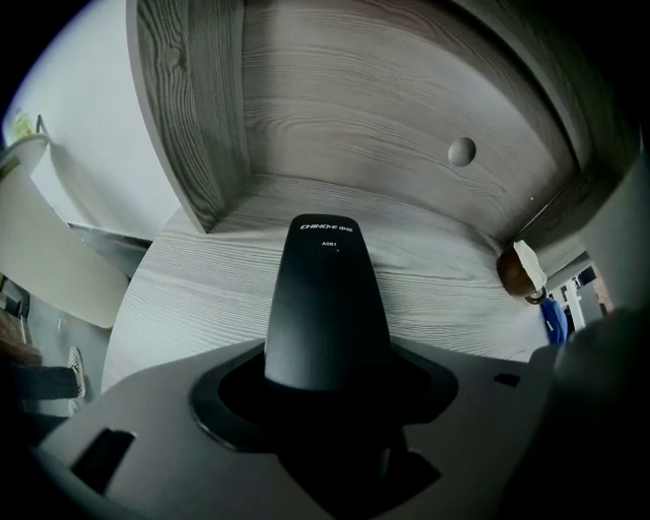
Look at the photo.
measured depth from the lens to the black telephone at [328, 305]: 8.8 centimeters
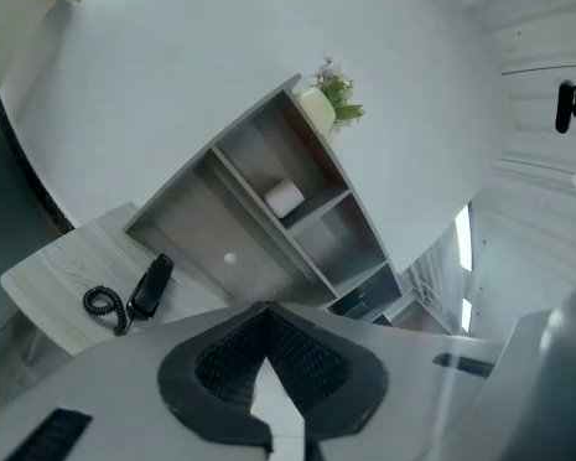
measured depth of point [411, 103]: 58.2 centimeters
